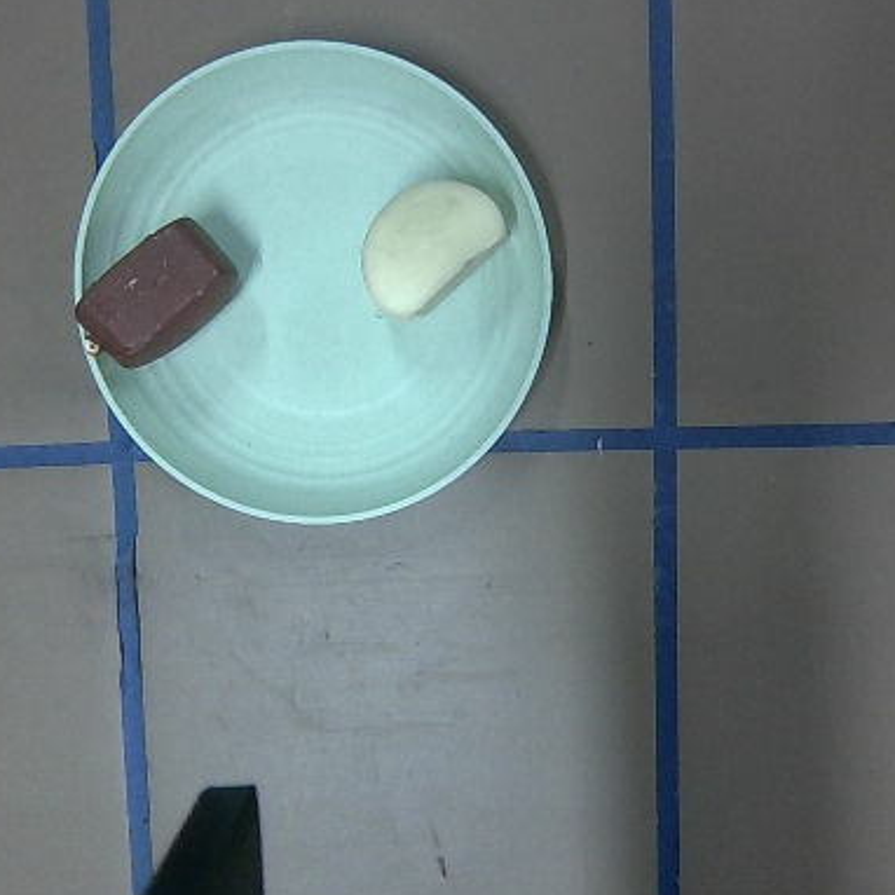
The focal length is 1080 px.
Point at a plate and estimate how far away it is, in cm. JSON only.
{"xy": [310, 406], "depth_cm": 47.5}
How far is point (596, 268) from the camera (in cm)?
47.0
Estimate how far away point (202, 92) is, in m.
0.448
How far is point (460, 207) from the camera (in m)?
0.431
